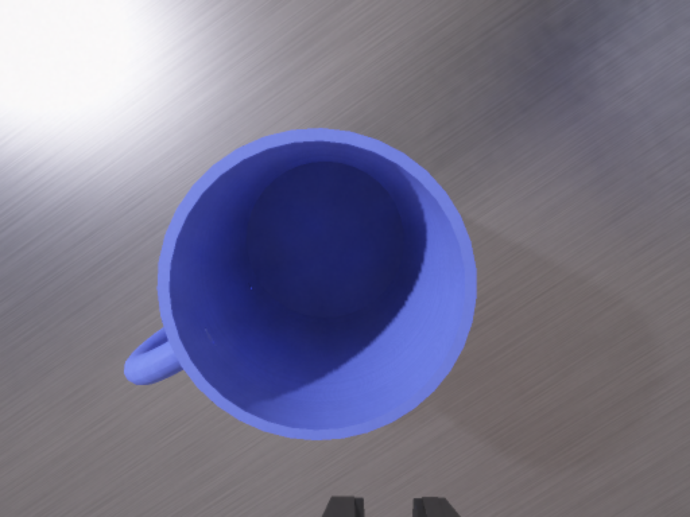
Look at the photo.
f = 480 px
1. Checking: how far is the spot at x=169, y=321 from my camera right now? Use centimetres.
Approximately 12.4 centimetres.
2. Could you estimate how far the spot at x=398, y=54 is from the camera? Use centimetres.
22.3 centimetres.
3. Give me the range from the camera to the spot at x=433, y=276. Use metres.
0.163 metres, roughly.
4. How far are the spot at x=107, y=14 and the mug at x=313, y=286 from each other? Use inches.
The distance is about 6.2 inches.
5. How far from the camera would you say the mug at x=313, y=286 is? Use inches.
I'd say 9.3 inches.
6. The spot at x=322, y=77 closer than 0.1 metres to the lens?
nope
